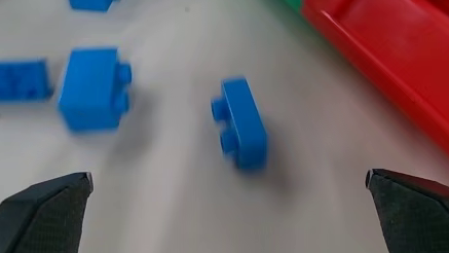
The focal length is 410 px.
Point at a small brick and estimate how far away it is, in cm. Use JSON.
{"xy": [238, 122], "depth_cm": 14.3}
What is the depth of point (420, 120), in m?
0.133
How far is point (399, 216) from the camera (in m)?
0.088
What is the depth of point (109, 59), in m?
0.158
